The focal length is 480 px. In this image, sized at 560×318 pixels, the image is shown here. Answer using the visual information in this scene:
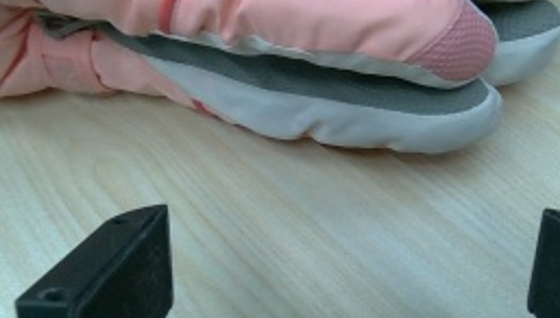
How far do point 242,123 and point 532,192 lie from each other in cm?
9.2

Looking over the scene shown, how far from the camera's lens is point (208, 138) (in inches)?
6.46

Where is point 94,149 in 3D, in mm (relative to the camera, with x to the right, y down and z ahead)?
(-64, -3, 169)

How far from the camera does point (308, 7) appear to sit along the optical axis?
121 millimetres

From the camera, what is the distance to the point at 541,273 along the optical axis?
0.279 ft

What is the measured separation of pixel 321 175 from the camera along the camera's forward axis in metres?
0.151

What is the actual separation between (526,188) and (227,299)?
0.310 ft

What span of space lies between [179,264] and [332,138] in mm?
60

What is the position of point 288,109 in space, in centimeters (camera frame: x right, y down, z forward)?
(0.3, -1.4, 14.4)

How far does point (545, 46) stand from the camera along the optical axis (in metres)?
0.141

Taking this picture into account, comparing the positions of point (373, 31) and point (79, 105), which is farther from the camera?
point (79, 105)

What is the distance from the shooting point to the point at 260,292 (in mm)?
134

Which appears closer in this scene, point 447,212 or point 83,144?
point 447,212

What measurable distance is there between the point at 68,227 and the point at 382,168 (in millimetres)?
102

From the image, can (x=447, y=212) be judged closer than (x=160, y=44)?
Yes

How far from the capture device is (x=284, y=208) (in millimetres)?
147

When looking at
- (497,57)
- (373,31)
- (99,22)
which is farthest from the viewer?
(99,22)

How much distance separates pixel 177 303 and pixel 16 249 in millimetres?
59

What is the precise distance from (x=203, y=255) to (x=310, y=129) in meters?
0.050

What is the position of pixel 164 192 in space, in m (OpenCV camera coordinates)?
(-0.037, 0.011, 0.156)

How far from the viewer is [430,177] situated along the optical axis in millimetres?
145

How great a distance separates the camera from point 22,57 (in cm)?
16.9

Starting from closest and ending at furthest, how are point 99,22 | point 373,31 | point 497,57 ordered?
point 373,31, point 497,57, point 99,22
